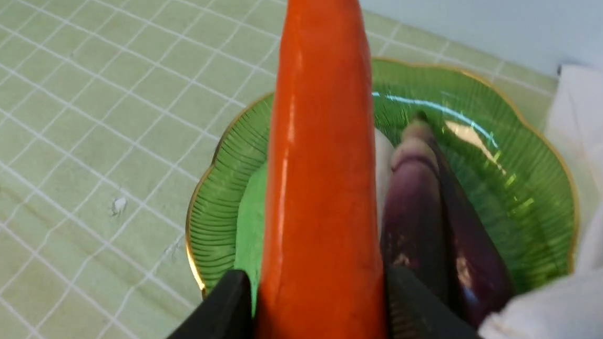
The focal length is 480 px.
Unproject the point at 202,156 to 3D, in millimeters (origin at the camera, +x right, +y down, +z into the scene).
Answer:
(-78, -10, 376)

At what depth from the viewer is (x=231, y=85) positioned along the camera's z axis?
41.9 cm

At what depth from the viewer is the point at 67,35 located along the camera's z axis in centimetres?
48.2

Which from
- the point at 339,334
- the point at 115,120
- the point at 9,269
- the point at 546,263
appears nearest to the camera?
the point at 339,334

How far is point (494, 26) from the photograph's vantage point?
37.6cm

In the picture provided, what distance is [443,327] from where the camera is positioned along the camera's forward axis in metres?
0.080

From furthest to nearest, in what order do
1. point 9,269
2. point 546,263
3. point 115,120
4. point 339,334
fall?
1. point 115,120
2. point 9,269
3. point 546,263
4. point 339,334

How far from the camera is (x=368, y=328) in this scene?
94 mm

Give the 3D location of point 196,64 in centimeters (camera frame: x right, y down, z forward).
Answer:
(-9.7, -9.7, 43.9)

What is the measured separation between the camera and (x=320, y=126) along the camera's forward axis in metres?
0.111

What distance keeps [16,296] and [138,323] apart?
9.5cm

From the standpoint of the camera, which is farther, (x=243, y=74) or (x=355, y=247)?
(x=243, y=74)

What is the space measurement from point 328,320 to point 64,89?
0.423 m

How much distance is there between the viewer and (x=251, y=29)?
0.459 metres

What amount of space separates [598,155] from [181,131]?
30.6cm

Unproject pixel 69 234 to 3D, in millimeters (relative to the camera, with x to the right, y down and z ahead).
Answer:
(-170, 48, 346)

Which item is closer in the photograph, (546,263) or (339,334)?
(339,334)

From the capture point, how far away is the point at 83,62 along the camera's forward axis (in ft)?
1.494

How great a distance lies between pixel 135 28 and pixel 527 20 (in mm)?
353

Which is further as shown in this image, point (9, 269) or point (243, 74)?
point (243, 74)

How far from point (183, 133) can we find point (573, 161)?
0.290 meters

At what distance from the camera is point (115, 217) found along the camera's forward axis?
0.350 meters

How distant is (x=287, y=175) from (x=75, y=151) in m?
0.341
